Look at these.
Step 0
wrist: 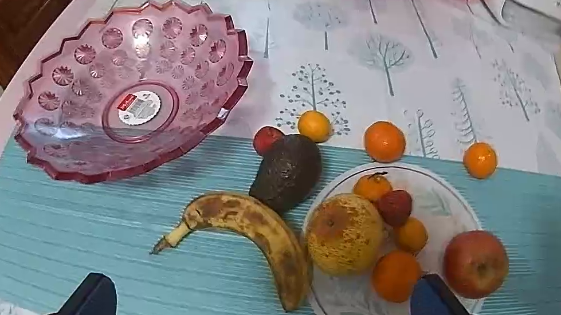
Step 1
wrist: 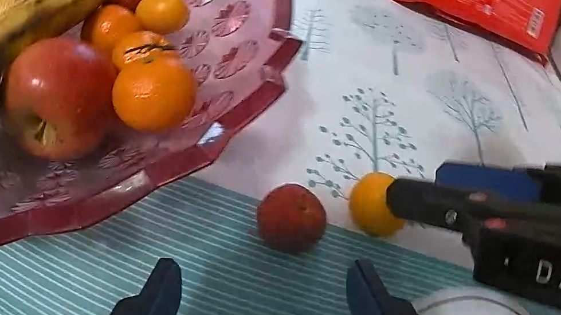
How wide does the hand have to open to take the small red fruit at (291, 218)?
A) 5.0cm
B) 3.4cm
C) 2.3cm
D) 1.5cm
B
